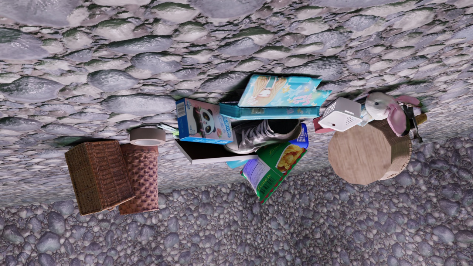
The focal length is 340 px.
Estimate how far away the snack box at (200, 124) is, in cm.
76.9
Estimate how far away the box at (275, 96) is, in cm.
75.4
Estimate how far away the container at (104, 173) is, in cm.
94.9
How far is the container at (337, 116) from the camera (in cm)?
93.2
